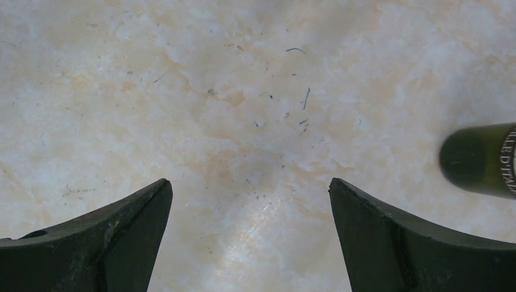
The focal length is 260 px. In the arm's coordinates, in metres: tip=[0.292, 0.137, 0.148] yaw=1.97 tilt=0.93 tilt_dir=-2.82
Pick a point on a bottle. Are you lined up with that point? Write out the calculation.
Bottle: pixel (477, 155)
Going straight down, the gripper lands at: (239, 174)
Gap right in the picture ~ 0.229 m
Gap up in the picture ~ 0.021 m
Picture right, in the arm's axes = (cos(yaw), sin(yaw)) = (cos(1.97), sin(1.97)) = (-0.389, 0.921)
Picture up, in the arm's axes = (-sin(yaw), cos(yaw)) = (-0.921, -0.389)
Move = gap right * picture right + gap up * picture up = 0.229 * (-0.389, 0.921) + 0.021 * (-0.921, -0.389) = (-0.108, 0.203) m
New position = tip + move = (0.292, 0.137) + (-0.108, 0.203) = (0.184, 0.340) m
Distance to move = sqrt((-0.108)**2 + 0.203**2) = 0.230 m
Lined up (within 0.02 m)? 0.230 >= 0.02, so no
